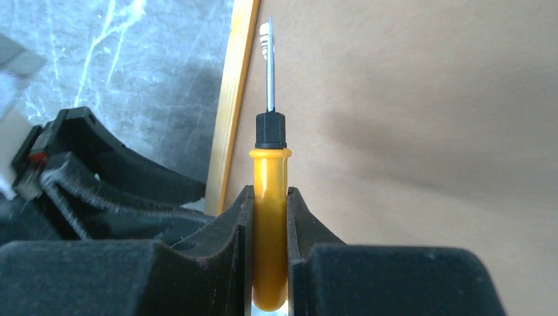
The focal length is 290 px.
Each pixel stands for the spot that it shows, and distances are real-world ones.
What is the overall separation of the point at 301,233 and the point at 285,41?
0.527 ft

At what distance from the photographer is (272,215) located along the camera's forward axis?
0.395ft

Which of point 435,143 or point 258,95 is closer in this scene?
point 435,143

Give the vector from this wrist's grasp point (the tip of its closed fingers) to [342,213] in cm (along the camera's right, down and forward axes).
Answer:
(5.1, 2.6, 7.4)

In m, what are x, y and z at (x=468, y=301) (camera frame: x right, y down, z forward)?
(0.019, 0.015, 0.029)

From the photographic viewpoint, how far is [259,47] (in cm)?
20.7

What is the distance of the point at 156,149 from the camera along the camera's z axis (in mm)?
278

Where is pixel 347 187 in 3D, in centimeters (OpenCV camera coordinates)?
(4.8, 2.4, 21.7)

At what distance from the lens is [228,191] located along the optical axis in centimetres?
25.3

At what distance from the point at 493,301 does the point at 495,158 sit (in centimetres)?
18.7

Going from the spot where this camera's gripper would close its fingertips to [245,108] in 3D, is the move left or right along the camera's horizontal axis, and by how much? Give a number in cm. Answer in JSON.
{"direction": "left", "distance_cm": 2.4}

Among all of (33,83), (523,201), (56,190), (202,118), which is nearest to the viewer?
(56,190)

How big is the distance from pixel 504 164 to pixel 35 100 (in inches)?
17.70

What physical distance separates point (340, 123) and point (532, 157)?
11.9 cm

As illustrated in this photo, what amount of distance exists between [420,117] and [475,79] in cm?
3.8

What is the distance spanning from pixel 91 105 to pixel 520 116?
1.194 feet

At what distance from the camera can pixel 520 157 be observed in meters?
0.175

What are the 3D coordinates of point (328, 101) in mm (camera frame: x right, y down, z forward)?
(32, -40, 206)

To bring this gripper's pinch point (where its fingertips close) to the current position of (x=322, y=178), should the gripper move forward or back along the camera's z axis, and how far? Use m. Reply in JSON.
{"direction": "forward", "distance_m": 0.073}

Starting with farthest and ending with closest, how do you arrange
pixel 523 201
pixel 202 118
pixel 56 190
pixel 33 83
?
pixel 33 83 > pixel 202 118 > pixel 523 201 > pixel 56 190

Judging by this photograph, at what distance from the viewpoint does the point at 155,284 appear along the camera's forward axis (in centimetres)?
3.5

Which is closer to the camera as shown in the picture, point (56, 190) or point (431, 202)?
point (56, 190)

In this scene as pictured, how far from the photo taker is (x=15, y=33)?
303 mm

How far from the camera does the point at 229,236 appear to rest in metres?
0.080

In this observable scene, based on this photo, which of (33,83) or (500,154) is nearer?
(500,154)

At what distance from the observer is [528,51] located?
161 millimetres

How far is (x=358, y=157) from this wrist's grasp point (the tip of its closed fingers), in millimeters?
88
